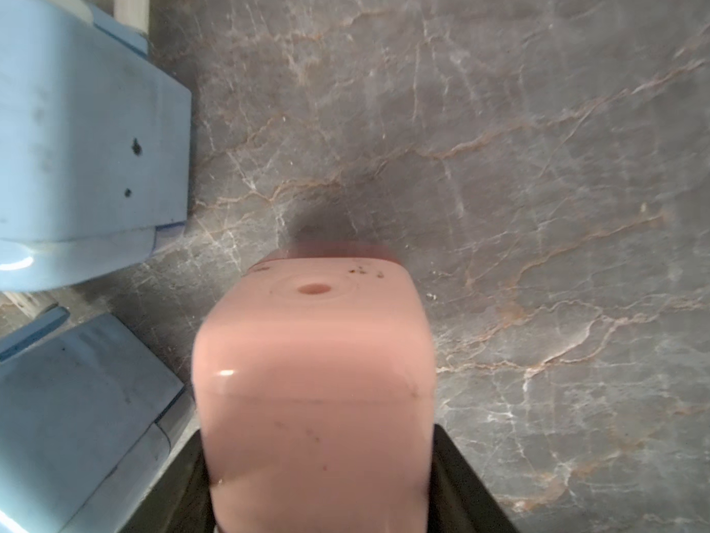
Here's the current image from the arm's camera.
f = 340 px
1. Determine whether the point at x=255, y=189 is located at a distance greater than 0.37 meters from the camera. Write 1 for yes and 0 for no.
0
2. State how much farther from the camera the point at x=134, y=388 is than the point at x=467, y=512. Use metres. No need to be exact. Leave out the unit.
0.06
3. Distance of the point at x=346, y=204 from the lens? Use metres. No need to be exact. Leave out the unit.
0.15
4. Which one's further back, the point at x=64, y=368 or the point at x=360, y=498?
point at x=64, y=368
5. At what distance from the camera does the point at x=154, y=219 appear? Use metres. No need to be exact. Leave out the unit.
0.11
6. Say how far the point at x=360, y=498 is from the point at x=154, y=219. Use metres. No need to be exact. Leave out the unit.
0.10
